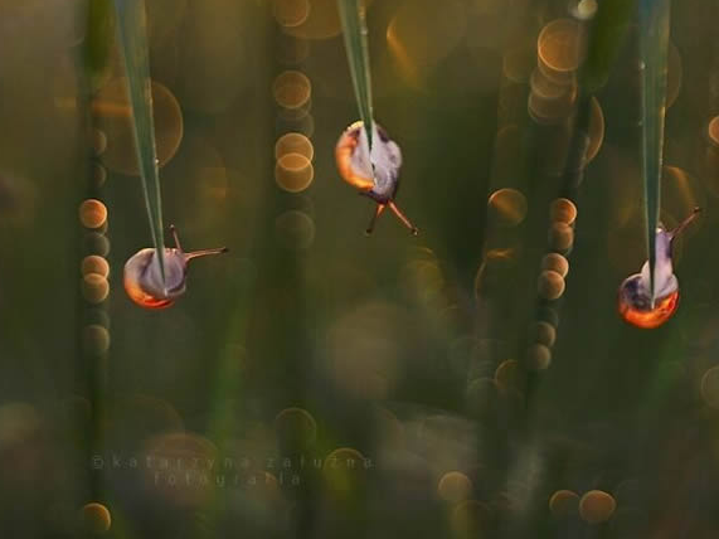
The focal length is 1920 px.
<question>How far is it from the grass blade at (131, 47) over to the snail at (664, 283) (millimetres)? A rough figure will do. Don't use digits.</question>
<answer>eighty-two millimetres</answer>
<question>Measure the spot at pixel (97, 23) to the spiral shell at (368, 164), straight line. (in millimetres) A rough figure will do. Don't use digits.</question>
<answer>fifty-five millimetres</answer>
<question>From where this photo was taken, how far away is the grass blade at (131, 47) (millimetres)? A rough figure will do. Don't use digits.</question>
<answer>two hundred fifty-five millimetres</answer>
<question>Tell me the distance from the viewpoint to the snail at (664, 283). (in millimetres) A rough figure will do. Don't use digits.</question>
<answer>two hundred seventy-three millimetres</answer>
